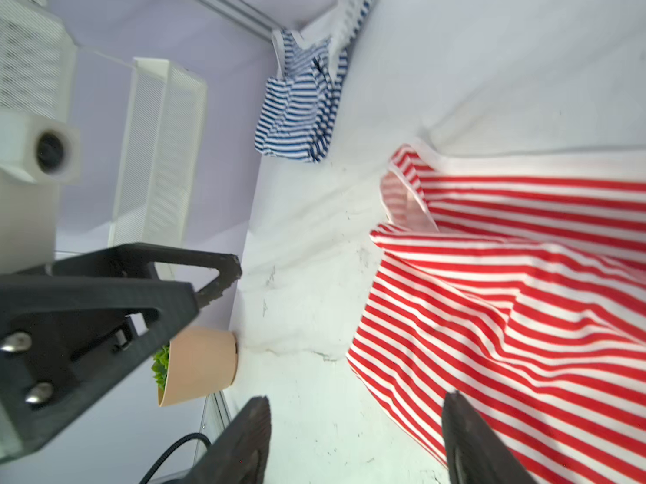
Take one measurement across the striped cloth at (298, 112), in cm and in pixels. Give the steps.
True size ≈ 18.7 cm
Edge pixels: (289, 158), (312, 44)
Size in pixels = √((312 − 289)² + (158 − 44)²) = 116 px
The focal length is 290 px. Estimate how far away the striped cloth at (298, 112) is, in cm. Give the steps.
Distance from the camera = focal length × true size / size in pixels = 290 × 18.7 / 116 = 46.8 cm
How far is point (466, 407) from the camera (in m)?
0.084
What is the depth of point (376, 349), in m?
0.238
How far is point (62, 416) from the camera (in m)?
0.119
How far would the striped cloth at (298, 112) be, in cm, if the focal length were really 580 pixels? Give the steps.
Distance from the camera = focal length × true size / size in pixels = 580 × 18.7 / 116 = 93.5 cm
